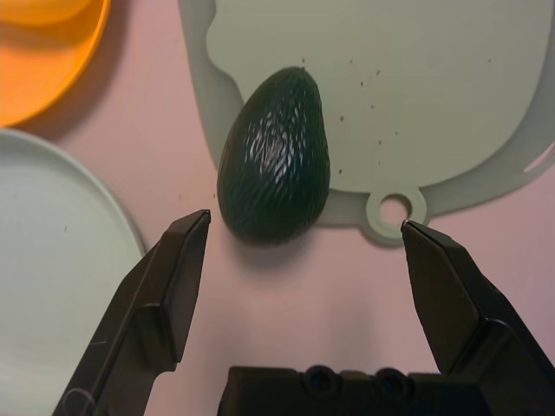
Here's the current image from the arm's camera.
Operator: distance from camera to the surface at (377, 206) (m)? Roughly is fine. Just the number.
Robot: 0.21
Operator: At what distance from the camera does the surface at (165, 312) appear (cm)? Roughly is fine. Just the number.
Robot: 8
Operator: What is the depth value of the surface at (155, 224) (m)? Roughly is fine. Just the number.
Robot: 0.23
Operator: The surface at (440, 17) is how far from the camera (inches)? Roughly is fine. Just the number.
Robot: 7
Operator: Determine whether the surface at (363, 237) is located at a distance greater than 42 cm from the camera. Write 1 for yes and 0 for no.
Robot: 0
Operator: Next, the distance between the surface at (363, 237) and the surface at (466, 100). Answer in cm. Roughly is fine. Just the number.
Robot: 10
